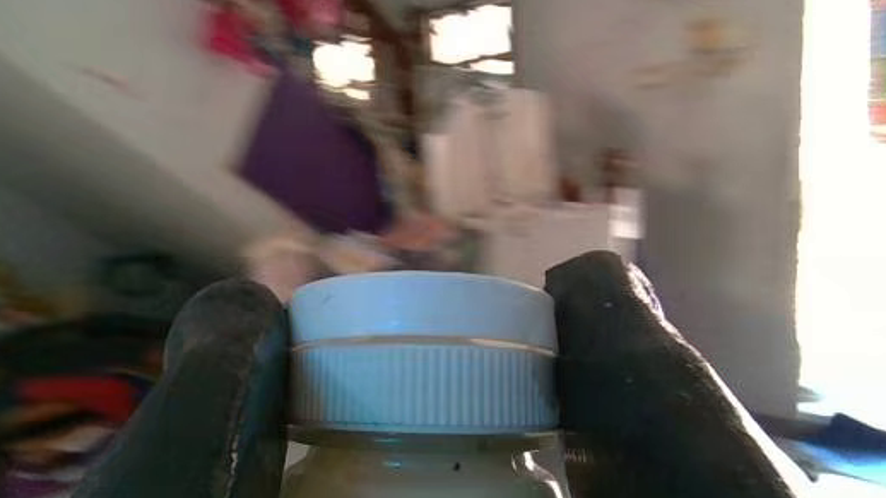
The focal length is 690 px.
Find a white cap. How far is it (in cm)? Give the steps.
Position in the image: (448, 353)
Edges: (293, 353), (555, 353)
Span in pixels = 555 - 293 = 262 px
True span ≈ 3.3 cm
Distance from the camera = focal length × true span / span in pixels = 690 × 3.3 / 262 = 8.7 cm
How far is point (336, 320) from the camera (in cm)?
8.3
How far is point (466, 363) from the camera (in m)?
0.080
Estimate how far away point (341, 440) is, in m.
0.083
